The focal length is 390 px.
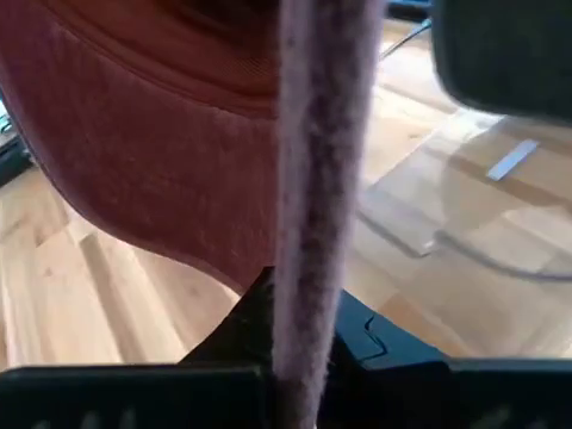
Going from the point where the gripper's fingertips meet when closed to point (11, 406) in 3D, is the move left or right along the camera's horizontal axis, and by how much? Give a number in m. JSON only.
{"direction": "left", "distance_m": 0.028}

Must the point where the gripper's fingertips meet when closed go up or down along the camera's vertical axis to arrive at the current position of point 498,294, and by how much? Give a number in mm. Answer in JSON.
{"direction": "down", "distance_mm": 25}

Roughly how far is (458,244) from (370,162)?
98mm

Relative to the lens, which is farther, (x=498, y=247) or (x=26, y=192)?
(x=26, y=192)

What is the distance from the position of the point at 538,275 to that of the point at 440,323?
0.058m

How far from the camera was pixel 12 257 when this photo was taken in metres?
0.394

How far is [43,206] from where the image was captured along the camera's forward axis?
44.0 centimetres

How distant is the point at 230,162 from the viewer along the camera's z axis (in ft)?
0.433

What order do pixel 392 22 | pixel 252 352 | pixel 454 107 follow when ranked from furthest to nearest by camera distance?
pixel 392 22 → pixel 454 107 → pixel 252 352

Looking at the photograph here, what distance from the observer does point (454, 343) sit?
0.685ft

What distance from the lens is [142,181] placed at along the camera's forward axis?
0.142 metres

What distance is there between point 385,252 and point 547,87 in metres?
0.144

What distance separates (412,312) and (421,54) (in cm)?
27.0

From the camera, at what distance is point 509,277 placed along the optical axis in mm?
222

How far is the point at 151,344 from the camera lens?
0.878 ft

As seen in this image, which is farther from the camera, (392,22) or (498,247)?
(392,22)

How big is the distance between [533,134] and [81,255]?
1.270 ft

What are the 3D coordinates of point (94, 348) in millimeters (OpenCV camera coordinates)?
(-145, 102, 282)

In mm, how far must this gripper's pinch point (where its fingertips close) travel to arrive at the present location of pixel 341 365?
45

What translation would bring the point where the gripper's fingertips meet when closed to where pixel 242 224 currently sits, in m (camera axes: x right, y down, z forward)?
(-0.018, -0.015, 0.030)

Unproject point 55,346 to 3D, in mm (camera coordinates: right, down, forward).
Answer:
(-185, 106, 296)

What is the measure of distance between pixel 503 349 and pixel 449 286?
42 millimetres

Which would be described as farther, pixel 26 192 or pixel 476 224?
pixel 26 192

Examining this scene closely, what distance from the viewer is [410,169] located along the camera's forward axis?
0.294 meters

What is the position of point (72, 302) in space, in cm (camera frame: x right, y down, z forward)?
(-18.6, 7.6, 32.1)

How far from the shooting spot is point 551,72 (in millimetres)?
247

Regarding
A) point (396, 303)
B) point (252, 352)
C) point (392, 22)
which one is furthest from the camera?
point (392, 22)
